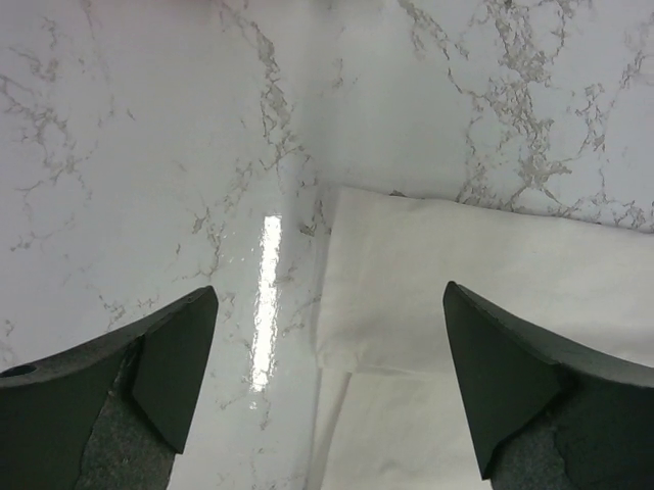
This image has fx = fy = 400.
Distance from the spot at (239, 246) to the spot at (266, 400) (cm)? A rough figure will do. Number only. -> 11
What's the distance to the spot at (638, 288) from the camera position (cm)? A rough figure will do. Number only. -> 26
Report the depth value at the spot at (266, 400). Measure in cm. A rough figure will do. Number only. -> 28
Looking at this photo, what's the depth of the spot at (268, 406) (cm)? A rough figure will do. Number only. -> 28
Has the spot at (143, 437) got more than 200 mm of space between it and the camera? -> no
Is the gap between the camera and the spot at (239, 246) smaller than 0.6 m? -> yes
